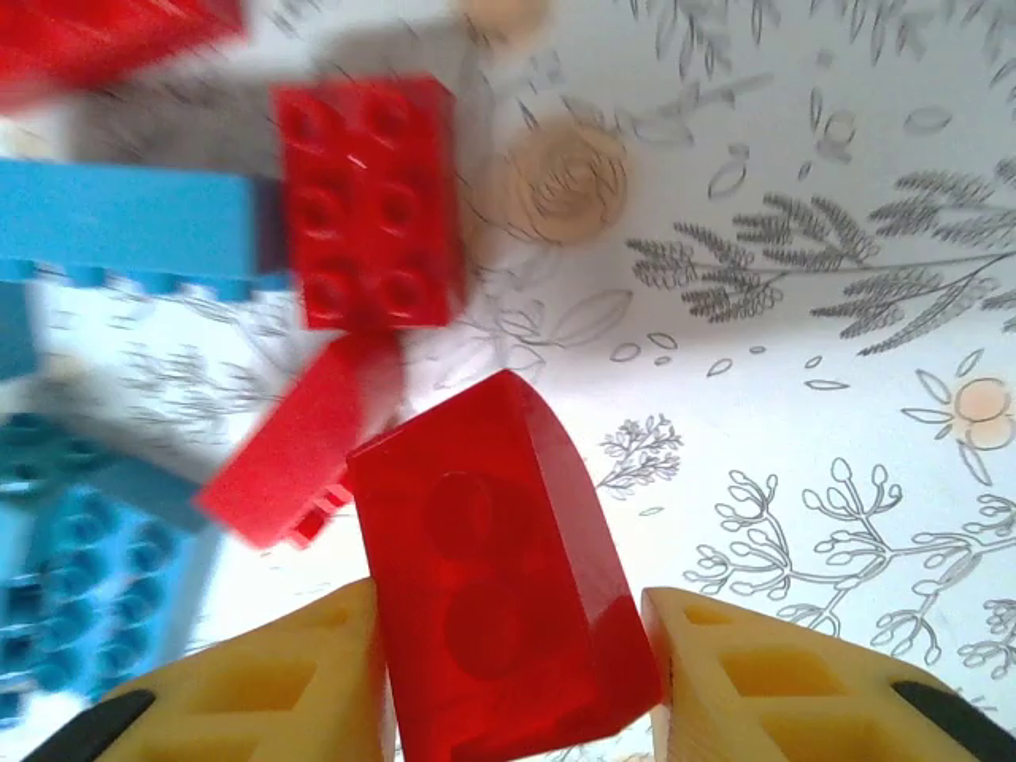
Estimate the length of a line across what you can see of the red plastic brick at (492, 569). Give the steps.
Physical size ≈ 3.5 cm
Opposite edges: (377, 596), (612, 541)
Size in the image = √((612 − 377)² + (596 − 541)²) = 241 px
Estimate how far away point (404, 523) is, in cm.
8.5
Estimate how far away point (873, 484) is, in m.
0.14
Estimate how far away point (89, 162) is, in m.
0.14
